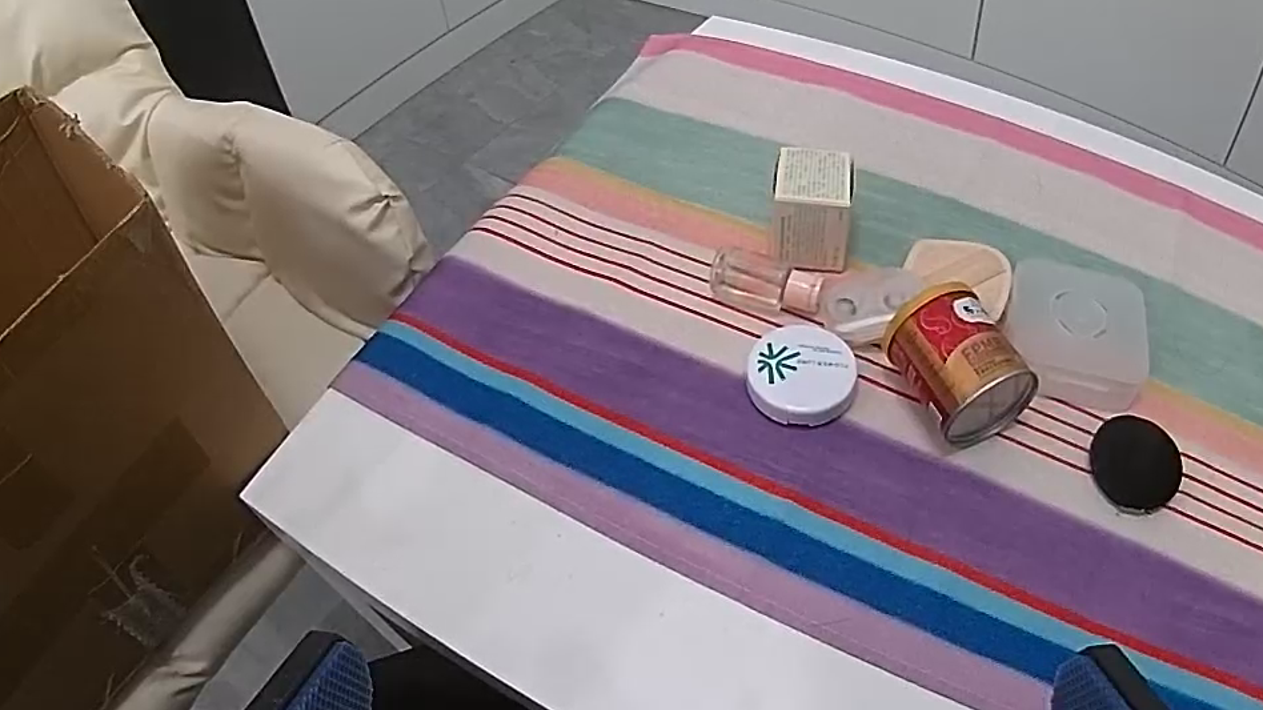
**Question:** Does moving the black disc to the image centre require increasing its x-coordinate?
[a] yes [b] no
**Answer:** [b]

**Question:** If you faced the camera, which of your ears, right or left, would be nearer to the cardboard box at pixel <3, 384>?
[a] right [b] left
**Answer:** [a]

